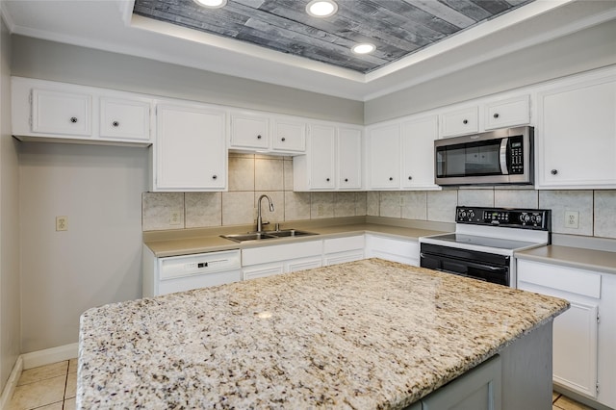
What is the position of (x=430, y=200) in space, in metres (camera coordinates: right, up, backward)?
(1.24, 0.04, -3.45)

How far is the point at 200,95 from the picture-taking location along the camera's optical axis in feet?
9.06

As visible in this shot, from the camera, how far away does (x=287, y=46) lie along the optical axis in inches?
103

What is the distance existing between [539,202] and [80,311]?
12.0 ft

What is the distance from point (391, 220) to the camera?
3859 mm

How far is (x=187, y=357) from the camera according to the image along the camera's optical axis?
2.72 ft

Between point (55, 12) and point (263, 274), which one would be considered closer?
point (55, 12)

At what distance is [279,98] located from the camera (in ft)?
10.4

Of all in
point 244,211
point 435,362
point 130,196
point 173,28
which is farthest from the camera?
point 244,211

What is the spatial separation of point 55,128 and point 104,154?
46 cm

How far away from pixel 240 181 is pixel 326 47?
143 cm

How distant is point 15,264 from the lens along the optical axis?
7.52 ft

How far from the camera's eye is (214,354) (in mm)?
842

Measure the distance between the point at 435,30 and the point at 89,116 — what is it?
97.0 inches

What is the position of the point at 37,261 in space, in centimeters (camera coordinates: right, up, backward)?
(-197, -41, -247)

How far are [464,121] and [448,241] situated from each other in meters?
1.00

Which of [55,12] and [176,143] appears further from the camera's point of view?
[176,143]

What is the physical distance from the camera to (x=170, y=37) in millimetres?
2266

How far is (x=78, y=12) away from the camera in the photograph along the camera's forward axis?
2.00m

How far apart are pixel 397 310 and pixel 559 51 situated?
2212 millimetres

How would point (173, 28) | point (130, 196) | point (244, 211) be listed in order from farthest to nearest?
point (244, 211) > point (130, 196) > point (173, 28)

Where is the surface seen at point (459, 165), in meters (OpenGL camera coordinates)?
(1.24, 0.33, -2.77)

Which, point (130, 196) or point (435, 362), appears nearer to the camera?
point (435, 362)
